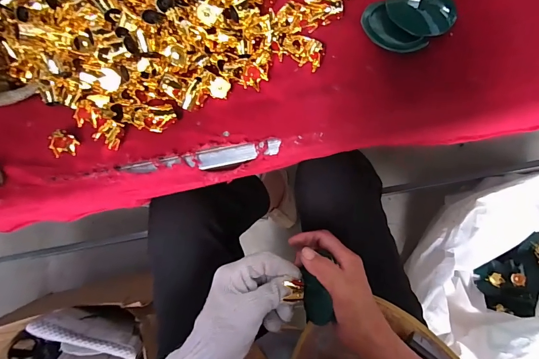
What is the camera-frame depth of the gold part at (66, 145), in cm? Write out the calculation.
Opposite edges: (48, 143), (80, 143)
True size across the line of sight ≈ 3.8 cm
Size in the image = 80 − 48 = 32 px
Focal length ≈ 330 px
Depth = focal length × true size ÷ size in the image = 330 × 3.8 ÷ 32 = 39.2 cm
